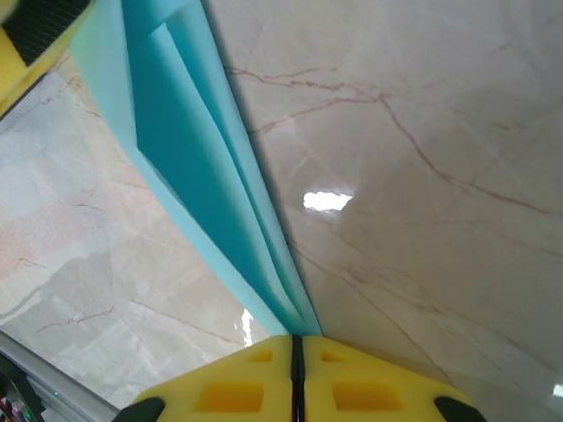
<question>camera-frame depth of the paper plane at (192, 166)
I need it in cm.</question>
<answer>9 cm</answer>
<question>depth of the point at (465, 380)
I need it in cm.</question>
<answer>7 cm</answer>
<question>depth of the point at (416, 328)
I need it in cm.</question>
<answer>7 cm</answer>
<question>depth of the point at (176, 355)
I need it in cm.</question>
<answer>15 cm</answer>
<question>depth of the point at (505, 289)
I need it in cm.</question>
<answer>6 cm</answer>
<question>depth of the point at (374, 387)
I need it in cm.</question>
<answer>7 cm</answer>
